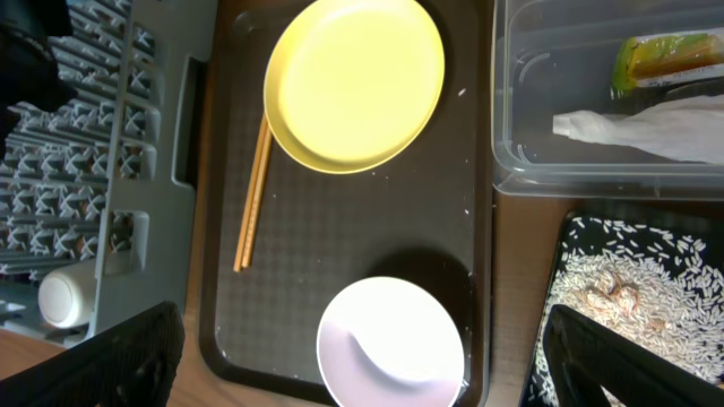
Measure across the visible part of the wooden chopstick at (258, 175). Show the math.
Real span ≈ 15.9 cm
Edges: (240, 270), (268, 124)
Apparent span = sqrt((268 - 240)^2 + (270 - 124)^2) = 149 px
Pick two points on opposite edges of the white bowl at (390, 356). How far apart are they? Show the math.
Real span ≈ 11.7 cm
Edges: (317, 341), (460, 341)
Apparent span = 460 - 317 = 143 px
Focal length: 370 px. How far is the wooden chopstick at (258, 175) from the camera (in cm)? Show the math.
Depth = focal length * real span / apparent span = 370 * 15.9 / 149 = 39.5 cm
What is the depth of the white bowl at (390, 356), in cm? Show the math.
Depth = focal length * real span / apparent span = 370 * 11.7 / 143 = 30.3 cm
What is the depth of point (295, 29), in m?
0.375
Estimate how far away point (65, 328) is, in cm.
37.1
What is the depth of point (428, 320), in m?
0.297
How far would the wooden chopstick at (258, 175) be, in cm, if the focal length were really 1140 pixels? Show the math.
Depth = focal length * real span / apparent span = 1140 * 15.9 / 149 = 121.7 cm
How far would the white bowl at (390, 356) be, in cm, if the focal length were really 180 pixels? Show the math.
Depth = focal length * real span / apparent span = 180 * 11.7 / 143 = 14.7 cm
